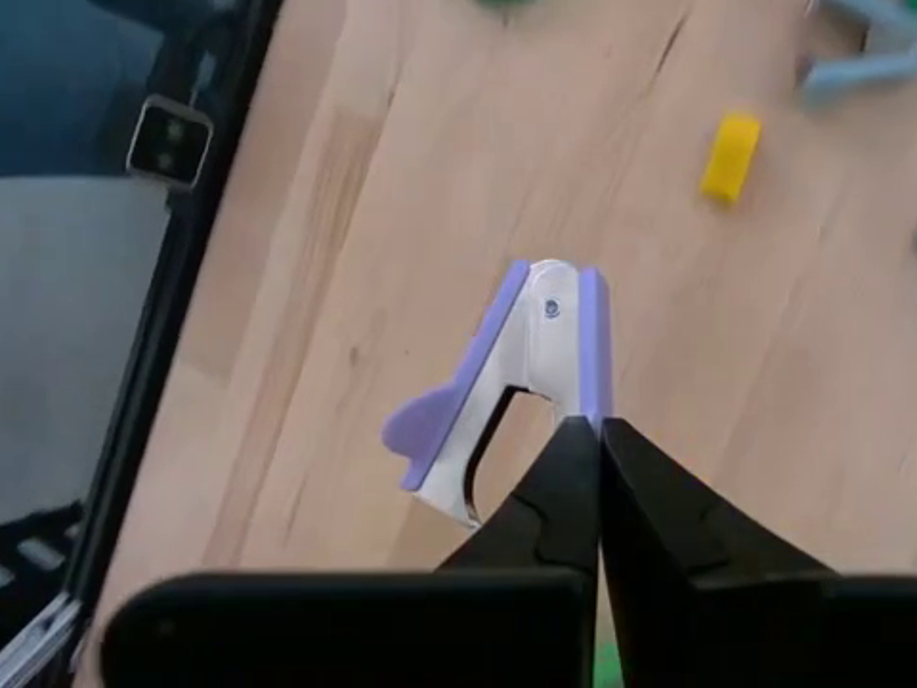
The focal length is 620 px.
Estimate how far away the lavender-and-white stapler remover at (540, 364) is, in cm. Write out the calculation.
Actual size: about 5.9 cm
Endpoints: (430, 503), (604, 285)
Size in pixels = sqrt((604 - 430)^2 + (503 - 285)^2) = 279 px
Depth = focal length * actual size / size in pixels = 620 * 5.9 / 279 = 13.1 cm
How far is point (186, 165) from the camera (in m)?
0.35
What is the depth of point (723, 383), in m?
0.30
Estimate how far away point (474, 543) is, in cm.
6.5
